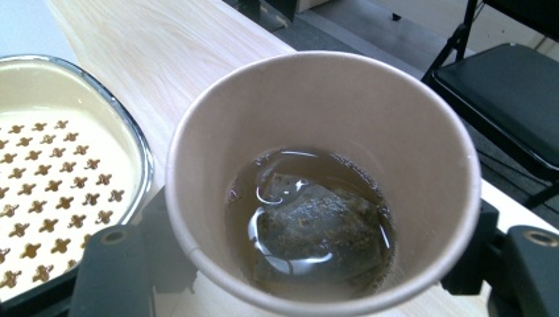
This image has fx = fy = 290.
### Which is at less depth: pixel <165, 42> or the perforated insert at pixel <46, 192>?
[1] pixel <165, 42>
[2] the perforated insert at pixel <46, 192>
2

### How far from the camera would you say the paper cup at pixel <323, 178> is?
[1] 80mm
[2] 123mm
[3] 52mm
2

### Which is closer to where the photo was taken from, pixel <520, 69> or pixel <352, 107>?
[1] pixel <520, 69>
[2] pixel <352, 107>
2

### From the camera, how far is pixel <404, 116>?
[1] 565mm
[2] 89mm
[3] 164mm
[4] 305mm
2

### How far back is pixel <365, 19> relative to pixel <437, 192>, as seen by the camera?
[1] 1682mm
[2] 787mm
1

### how far away is the perforated insert at pixel <46, 192> from pixel <437, 192>
[1] 1455mm
[2] 163mm
[3] 338mm
[4] 702mm
2

